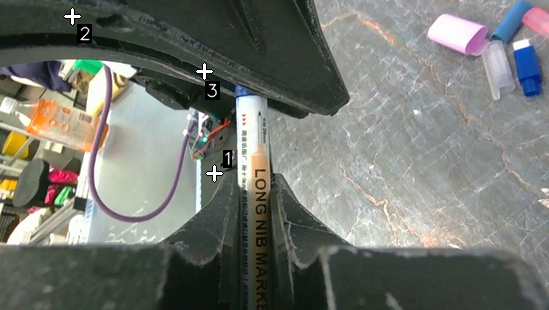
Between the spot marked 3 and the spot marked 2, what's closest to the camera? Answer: The spot marked 2.
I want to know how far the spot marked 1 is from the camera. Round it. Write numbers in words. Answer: Forty-five centimetres.
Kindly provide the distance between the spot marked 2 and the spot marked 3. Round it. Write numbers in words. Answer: Five centimetres.
